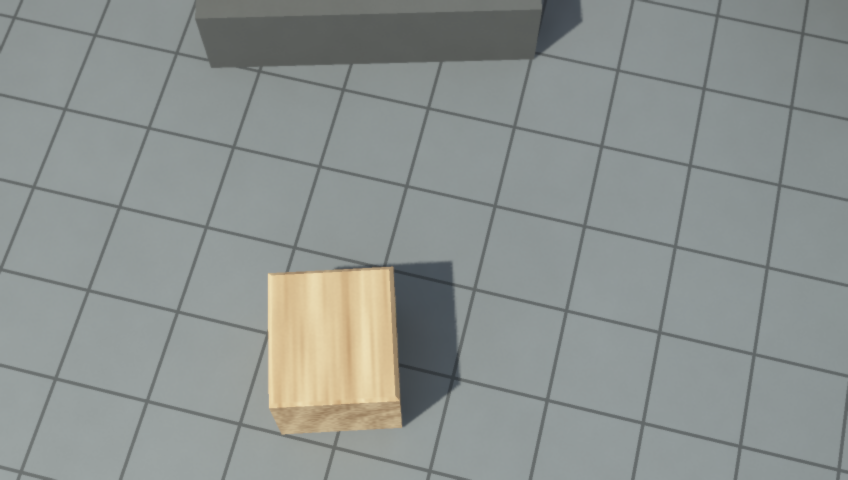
1. Nearer to camera: the block seen at x=333, y=350, or the spot at pixel x=482, y=35?
the block seen at x=333, y=350
2. How far would I have to move to get from the spot at pixel x=482, y=35 to the block seen at x=333, y=350 in a straight line?
approx. 113mm
3. If I'm looking through this camera, how far away is the spot at pixel x=209, y=404?
approx. 337mm
4. Tell me which of the spot at pixel x=281, y=307 and the spot at pixel x=143, y=135 is more distant from the lens.
the spot at pixel x=143, y=135
5. Say the depth of the spot at pixel x=79, y=282.
approx. 350mm
6. Q: distance between the spot at pixel x=209, y=404 and the spot at pixel x=439, y=317?
approx. 69mm
